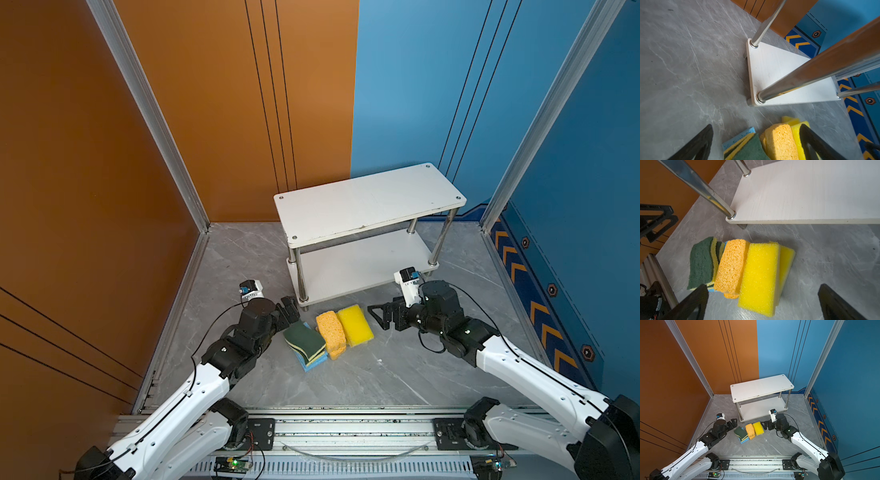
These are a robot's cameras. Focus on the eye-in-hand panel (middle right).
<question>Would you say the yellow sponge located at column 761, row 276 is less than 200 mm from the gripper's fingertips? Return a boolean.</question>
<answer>True</answer>
